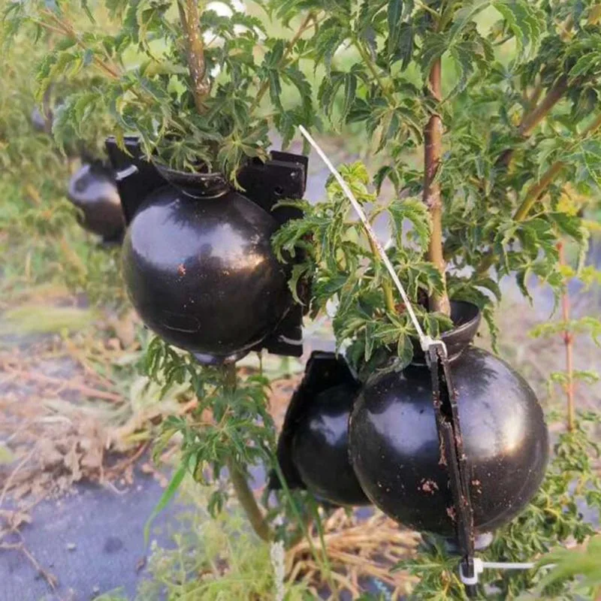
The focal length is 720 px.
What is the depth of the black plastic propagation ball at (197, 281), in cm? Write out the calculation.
Opposite edges: (226, 191), (226, 357)
True size ≈ 6.8 cm
Apparent size = 357 − 191 = 166 px
Depth = focal length × true size / apparent size = 720 × 6.8 / 166 = 29.5 cm
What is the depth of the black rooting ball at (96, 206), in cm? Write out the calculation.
Opposite edges: (84, 163), (115, 242)
True size ≈ 7.1 cm
Apparent size = √((115 − 84)² + (242 − 163)²) = 85 px
Depth = focal length × true size / apparent size = 720 × 7.1 / 85 = 60.1 cm
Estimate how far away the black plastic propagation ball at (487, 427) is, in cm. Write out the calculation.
Opposite edges: (349, 442), (549, 442)
True size ≈ 7.7 cm
Apparent size = 549 − 349 = 200 px
Depth = focal length × true size / apparent size = 720 × 7.7 / 200 = 27.7 cm
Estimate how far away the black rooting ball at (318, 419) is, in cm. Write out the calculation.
Opposite edges: (315, 351), (328, 502)
True size ≈ 7.7 cm
Apparent size = √((328 − 315)² + (502 − 351)²) = 152 px
Depth = focal length × true size / apparent size = 720 × 7.7 / 152 = 36.5 cm
